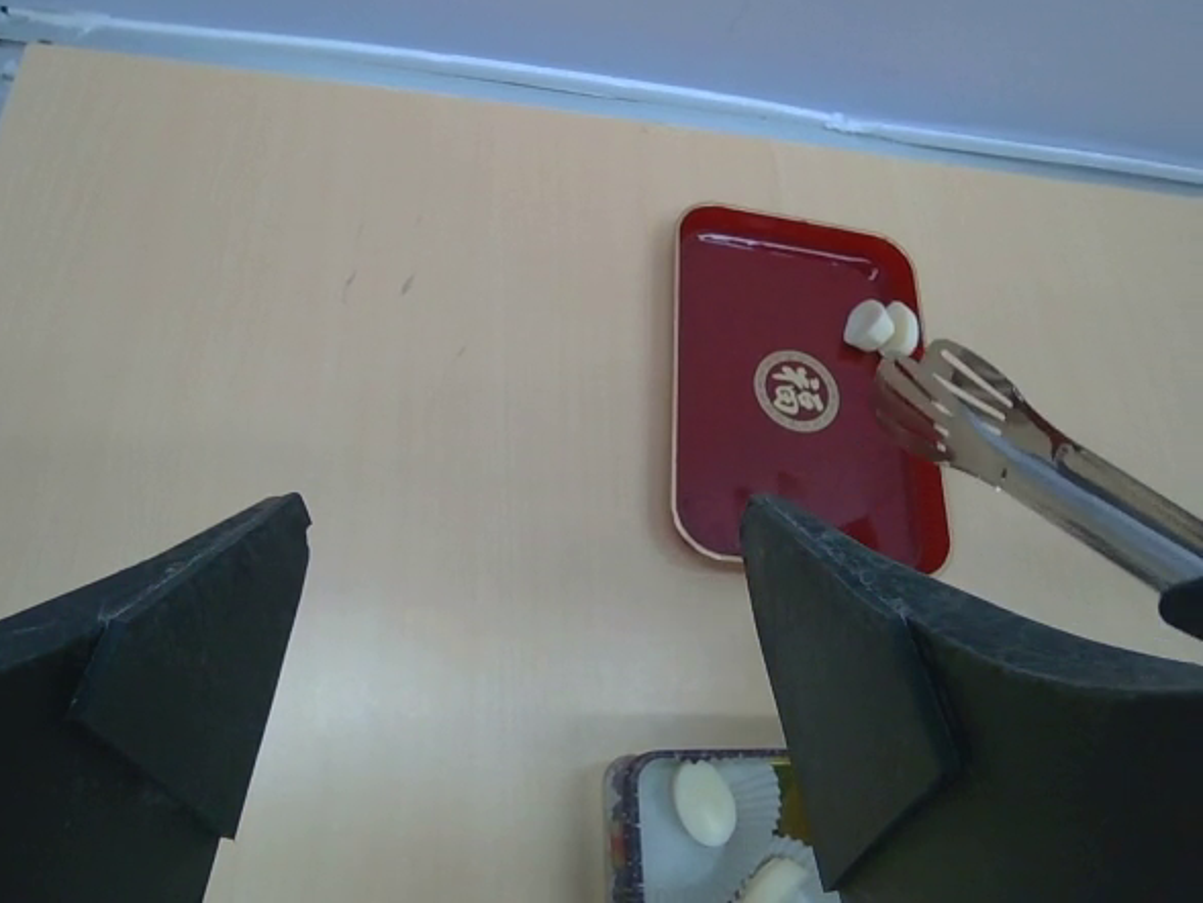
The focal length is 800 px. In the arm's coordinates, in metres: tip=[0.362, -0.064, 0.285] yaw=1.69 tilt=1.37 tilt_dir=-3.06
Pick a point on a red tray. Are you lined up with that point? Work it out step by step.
Red tray: at (775, 417)
Spot straight below the gripper: (449, 710)
Error right in the image ≈ 0.187 m
Error up in the image ≈ 0.171 m
Image right, in the arm's axes = (cos(yaw), sin(yaw)) = (cos(1.69), sin(1.69)) = (-0.119, 0.993)
Image up, in the arm's axes = (-sin(yaw), cos(yaw)) = (-0.993, -0.119)
Move = error right × image right + error up × image up = 0.187 × (-0.119, 0.993) + 0.171 × (-0.993, -0.119) = (-0.192, 0.165) m
Target = tip + move = (0.362, -0.064) + (-0.192, 0.165) = (0.170, 0.101) m
Length of the move = √((-0.192)² + 0.165²) = 0.253 m
Lined up (within 0.02 m)? 0.253 ≥ 0.02, so no
